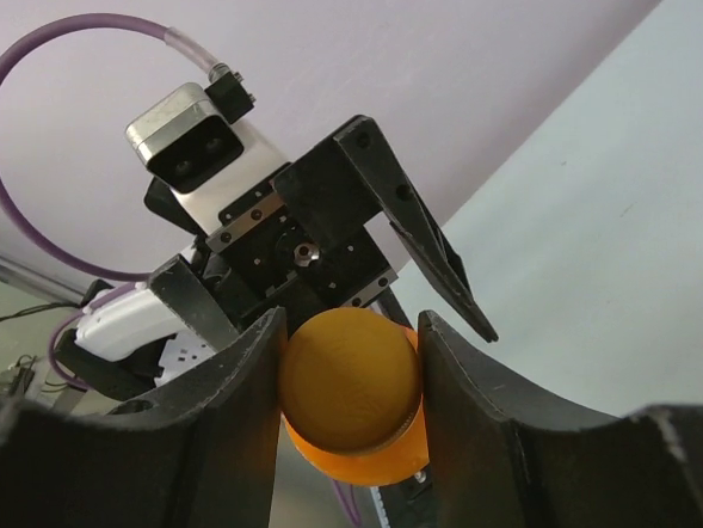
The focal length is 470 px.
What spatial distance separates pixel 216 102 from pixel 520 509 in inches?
8.84

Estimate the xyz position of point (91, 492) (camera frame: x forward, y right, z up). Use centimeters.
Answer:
(3.1, -1.7, -1.5)

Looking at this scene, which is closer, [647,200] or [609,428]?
[609,428]

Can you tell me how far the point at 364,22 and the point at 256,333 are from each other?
2.119 feet

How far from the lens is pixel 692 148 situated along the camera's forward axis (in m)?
0.525

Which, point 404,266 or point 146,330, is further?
point 404,266

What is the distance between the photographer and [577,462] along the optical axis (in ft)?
0.106

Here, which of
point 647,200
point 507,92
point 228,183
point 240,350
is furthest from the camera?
point 507,92

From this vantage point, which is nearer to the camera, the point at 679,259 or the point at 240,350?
the point at 240,350

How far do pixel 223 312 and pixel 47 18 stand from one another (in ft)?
1.807

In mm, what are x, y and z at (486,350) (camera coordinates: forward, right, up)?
(597, 173, -111)

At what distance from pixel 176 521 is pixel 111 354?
0.526 m

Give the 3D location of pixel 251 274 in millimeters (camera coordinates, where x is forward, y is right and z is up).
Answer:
(265, -57, -6)

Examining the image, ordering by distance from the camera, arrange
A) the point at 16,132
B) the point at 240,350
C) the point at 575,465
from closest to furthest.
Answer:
the point at 575,465, the point at 240,350, the point at 16,132

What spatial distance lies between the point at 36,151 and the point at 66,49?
0.144 meters

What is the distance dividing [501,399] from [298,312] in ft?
0.653

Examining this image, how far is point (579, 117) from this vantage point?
2.235 ft

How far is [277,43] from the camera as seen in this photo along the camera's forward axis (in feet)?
2.110

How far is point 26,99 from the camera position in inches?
23.70

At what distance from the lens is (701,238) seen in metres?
0.469

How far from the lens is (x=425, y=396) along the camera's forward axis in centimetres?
7.8

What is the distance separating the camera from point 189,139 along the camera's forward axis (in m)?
0.213

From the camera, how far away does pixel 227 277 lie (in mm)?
255
